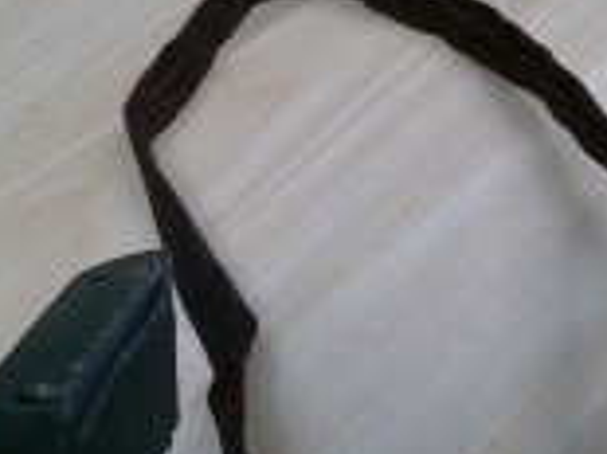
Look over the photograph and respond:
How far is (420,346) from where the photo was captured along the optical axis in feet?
0.543

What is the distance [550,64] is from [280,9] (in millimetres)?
73

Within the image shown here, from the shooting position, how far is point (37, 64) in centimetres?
23.3

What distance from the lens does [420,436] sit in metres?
0.156

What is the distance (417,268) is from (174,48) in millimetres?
86

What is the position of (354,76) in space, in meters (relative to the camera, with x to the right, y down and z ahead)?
(0.013, -0.036, 0.207)

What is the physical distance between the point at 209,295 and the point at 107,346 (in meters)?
0.098

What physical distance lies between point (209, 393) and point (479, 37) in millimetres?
104

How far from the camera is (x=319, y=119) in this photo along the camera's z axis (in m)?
0.202

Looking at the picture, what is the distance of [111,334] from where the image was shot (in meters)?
0.083

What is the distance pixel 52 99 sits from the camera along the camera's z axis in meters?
0.224

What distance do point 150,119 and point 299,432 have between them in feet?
0.291

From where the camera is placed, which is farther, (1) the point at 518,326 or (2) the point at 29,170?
(2) the point at 29,170

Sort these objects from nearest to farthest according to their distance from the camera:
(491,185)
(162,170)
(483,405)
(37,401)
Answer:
(37,401) → (483,405) → (491,185) → (162,170)

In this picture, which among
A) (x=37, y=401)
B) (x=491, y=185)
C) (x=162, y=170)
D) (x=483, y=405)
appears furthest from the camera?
(x=162, y=170)

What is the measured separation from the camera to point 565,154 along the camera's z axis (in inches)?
7.19

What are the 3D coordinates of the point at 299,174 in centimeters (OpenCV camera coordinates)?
(-0.1, -1.2, 19.4)

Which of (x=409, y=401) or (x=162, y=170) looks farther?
(x=162, y=170)

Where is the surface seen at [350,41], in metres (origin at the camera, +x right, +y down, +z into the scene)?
(0.012, -0.046, 0.213)

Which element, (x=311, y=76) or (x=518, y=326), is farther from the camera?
(x=311, y=76)

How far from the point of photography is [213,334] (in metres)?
0.174

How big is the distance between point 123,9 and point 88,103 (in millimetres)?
33

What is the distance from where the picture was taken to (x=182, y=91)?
0.213 meters
